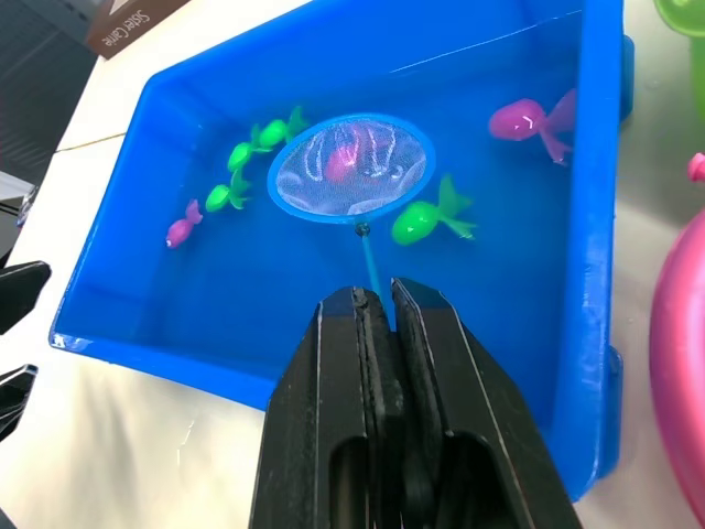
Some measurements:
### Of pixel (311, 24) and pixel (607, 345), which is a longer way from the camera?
pixel (311, 24)

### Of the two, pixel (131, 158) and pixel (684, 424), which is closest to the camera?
pixel (684, 424)

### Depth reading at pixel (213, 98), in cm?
29.2

